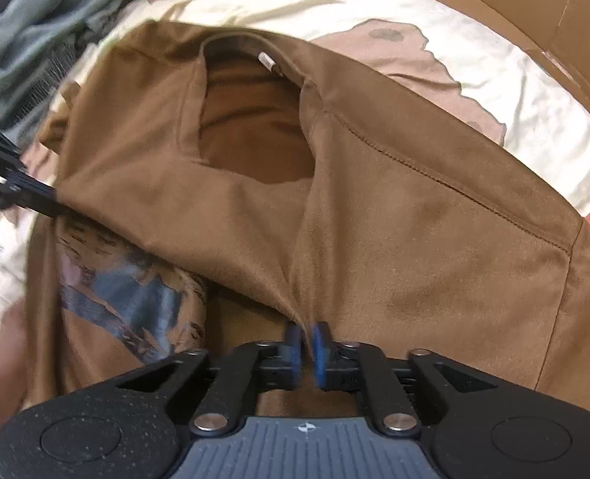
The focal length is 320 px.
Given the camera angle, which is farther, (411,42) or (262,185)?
(411,42)

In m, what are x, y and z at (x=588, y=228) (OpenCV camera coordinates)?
(0.189, -0.010, 0.146)

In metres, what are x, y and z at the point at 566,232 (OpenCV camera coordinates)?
(0.169, -0.007, 0.151)

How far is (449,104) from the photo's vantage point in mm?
230

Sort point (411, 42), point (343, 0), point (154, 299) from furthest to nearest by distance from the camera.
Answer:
point (343, 0) → point (411, 42) → point (154, 299)

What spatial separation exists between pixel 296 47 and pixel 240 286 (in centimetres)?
21.9

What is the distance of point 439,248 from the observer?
17.3 cm

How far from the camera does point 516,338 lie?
14.0 cm

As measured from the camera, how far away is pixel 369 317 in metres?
0.16

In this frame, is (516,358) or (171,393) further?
(516,358)

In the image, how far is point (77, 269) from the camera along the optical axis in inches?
7.67

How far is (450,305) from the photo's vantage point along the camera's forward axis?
16.2 cm

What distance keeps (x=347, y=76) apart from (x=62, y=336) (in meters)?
0.28

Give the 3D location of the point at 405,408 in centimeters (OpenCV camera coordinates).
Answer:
(2.3, 3.5, 5.8)

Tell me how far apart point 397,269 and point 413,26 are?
10.58 inches

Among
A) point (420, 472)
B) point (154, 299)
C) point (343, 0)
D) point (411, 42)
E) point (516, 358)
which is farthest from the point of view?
point (343, 0)

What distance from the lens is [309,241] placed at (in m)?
0.18

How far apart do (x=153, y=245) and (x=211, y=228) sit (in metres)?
0.04

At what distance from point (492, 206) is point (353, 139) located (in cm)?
10.0

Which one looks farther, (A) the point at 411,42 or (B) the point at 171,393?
(A) the point at 411,42

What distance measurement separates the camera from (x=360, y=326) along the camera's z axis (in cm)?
15.9

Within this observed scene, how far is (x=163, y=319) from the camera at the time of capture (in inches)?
6.94

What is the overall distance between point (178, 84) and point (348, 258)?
25.0 cm
